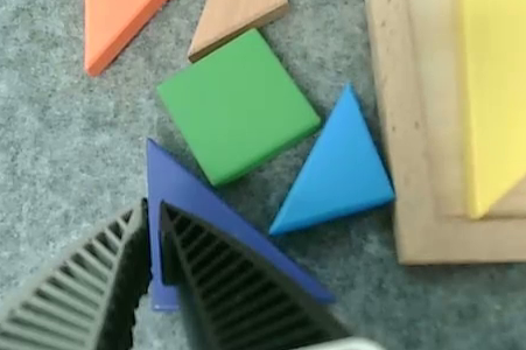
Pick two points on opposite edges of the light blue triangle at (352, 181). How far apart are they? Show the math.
Actual size ≈ 2.2 cm
Opposite edges: (308, 158), (388, 200)
Apparent size = √((388 − 308)² + (200 − 158)²) = 90 px
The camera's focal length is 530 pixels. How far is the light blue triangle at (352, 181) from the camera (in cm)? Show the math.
Distance from the camera = focal length × actual size / apparent size = 530 × 2.2 / 90 = 13.0 cm
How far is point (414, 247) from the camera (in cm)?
13.6
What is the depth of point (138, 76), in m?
0.17
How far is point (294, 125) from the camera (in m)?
0.15
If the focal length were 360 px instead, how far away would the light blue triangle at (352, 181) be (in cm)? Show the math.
Distance from the camera = focal length × actual size / apparent size = 360 × 2.2 / 90 = 8.8 cm
